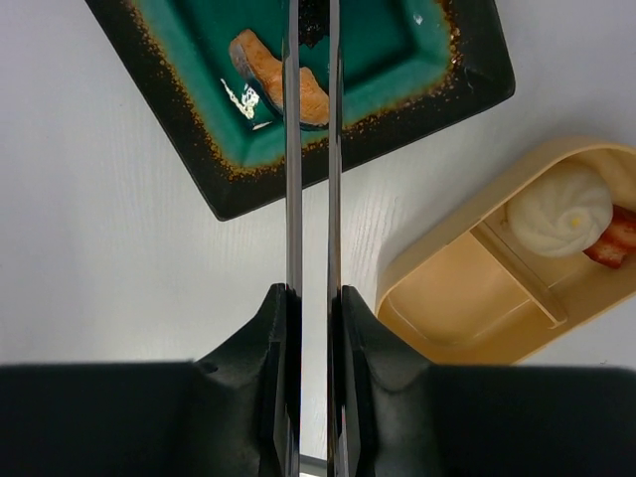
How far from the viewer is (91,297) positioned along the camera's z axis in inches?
13.82

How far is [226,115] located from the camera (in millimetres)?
254

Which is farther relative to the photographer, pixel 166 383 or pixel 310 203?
pixel 310 203

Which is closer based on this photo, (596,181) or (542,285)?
(596,181)

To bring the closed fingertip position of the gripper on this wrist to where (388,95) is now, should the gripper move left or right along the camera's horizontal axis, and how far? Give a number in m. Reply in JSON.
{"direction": "right", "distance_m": 0.041}

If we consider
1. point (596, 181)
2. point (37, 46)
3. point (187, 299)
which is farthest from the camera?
point (187, 299)

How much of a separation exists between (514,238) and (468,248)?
3.1cm

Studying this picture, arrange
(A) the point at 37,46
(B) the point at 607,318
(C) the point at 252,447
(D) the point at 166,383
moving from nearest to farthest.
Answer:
(D) the point at 166,383 → (C) the point at 252,447 → (A) the point at 37,46 → (B) the point at 607,318

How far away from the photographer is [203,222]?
0.302 m

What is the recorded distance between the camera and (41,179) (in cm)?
30.7

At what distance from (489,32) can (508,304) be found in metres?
0.186

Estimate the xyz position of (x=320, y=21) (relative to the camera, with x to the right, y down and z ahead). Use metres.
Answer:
(-0.001, -0.127, 0.222)

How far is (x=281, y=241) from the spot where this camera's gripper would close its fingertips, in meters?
0.154

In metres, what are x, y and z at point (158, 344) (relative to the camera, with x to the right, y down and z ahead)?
(-0.153, 0.095, 0.362)

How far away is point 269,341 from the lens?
0.300 feet

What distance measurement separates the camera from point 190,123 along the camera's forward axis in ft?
0.830

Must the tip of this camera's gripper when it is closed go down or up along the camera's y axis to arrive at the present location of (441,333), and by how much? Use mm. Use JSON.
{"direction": "down", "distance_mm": 52}

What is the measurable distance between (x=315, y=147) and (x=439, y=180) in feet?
0.284

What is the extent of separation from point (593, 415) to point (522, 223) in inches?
9.19

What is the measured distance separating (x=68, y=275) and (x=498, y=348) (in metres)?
0.364

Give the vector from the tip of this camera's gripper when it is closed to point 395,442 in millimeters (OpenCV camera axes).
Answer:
(10, 3, -107)

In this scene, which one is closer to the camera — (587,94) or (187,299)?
(587,94)

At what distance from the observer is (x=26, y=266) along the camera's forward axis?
34.7 centimetres

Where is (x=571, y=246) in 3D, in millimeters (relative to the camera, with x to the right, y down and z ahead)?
(151, 3, 233)

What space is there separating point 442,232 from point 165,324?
0.254m

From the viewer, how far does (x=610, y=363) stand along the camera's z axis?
0.300m

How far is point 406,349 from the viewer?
8.7 cm
